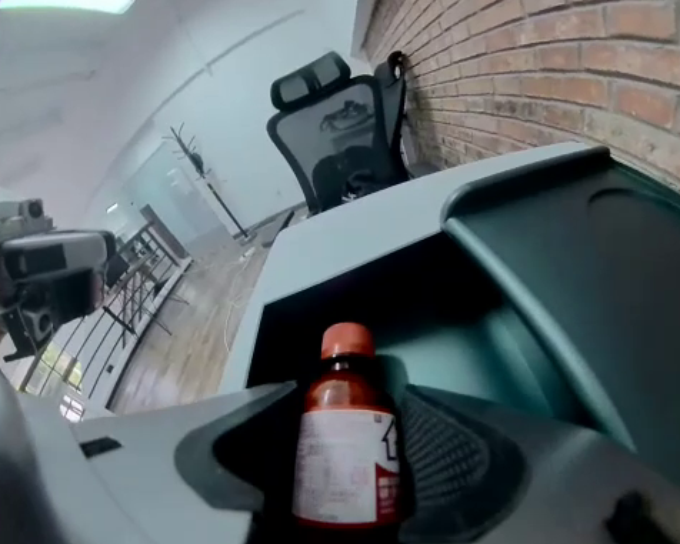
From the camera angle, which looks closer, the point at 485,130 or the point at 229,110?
the point at 485,130

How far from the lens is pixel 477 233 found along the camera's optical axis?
0.273 feet

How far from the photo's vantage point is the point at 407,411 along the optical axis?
81 mm

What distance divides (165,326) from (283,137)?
2.735 meters

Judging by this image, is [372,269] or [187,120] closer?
[372,269]

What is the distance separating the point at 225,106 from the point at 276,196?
1318mm

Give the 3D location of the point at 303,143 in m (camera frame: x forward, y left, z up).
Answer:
(0.897, 0.167, 0.581)

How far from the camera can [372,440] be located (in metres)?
0.072

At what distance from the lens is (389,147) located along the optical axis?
850mm

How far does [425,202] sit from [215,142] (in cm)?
311.8

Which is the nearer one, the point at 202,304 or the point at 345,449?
the point at 345,449

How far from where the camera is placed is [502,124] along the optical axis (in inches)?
18.01

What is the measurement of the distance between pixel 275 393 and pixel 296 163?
1.053 m

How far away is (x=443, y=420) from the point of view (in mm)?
59

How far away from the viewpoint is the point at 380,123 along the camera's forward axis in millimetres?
798

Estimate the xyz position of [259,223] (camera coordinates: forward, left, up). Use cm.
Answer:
(306.2, 118.8, 71.8)

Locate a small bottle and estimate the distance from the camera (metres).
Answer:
(346,451), 0.068 metres

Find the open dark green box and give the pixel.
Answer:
(516,330)

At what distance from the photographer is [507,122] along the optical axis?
428 millimetres
